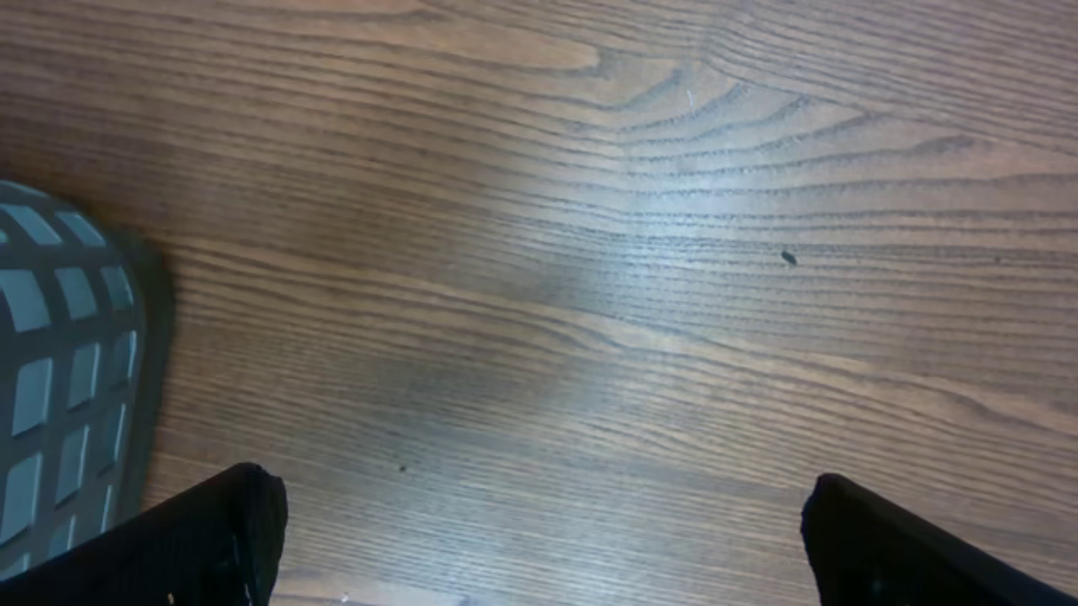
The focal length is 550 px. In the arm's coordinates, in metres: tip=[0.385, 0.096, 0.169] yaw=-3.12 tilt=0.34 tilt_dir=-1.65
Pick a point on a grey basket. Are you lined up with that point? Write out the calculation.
Grey basket: pixel (73, 302)
Where the gripper would land: (527, 330)
Gap right in the picture ~ -0.153 m
Gap up in the picture ~ 0.023 m
Picture right, in the arm's axes = (cos(yaw), sin(yaw)) = (cos(-3.12), sin(-3.12)) = (-1.000, -0.022)
Picture up, in the arm's axes = (-sin(yaw), cos(yaw)) = (0.022, -1.000)
Move = gap right * picture right + gap up * picture up = -0.153 * (-1.000, -0.022) + 0.023 * (0.022, -1.000) = (0.154, -0.020) m
New position = tip + move = (0.385, 0.096) + (0.154, -0.020) = (0.539, 0.076) m
Length of the move = sqrt(0.154**2 + (-0.020)**2) = 0.155 m
Lined up (within 0.02 m)? 0.155 >= 0.02, so no
